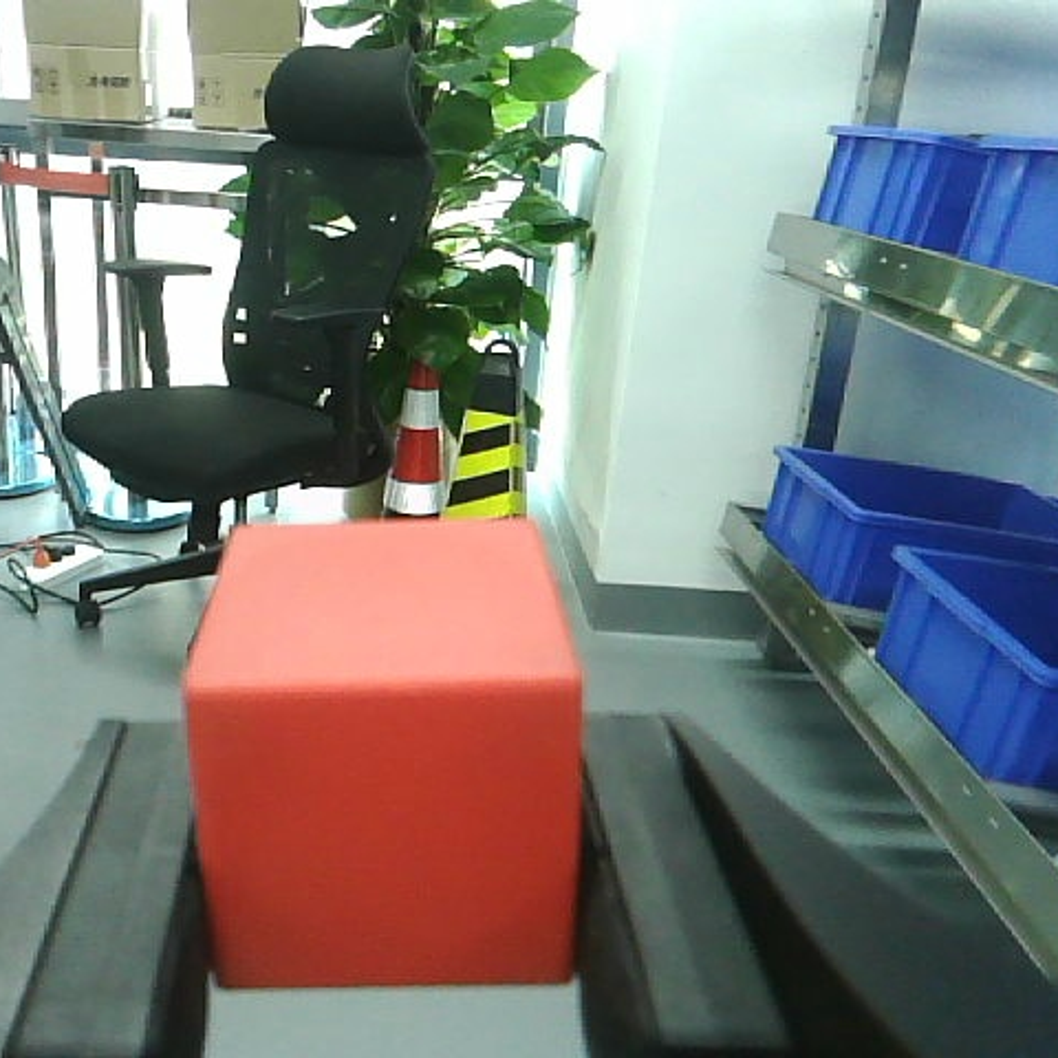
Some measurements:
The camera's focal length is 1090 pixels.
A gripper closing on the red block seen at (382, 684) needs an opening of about 0.03 m.
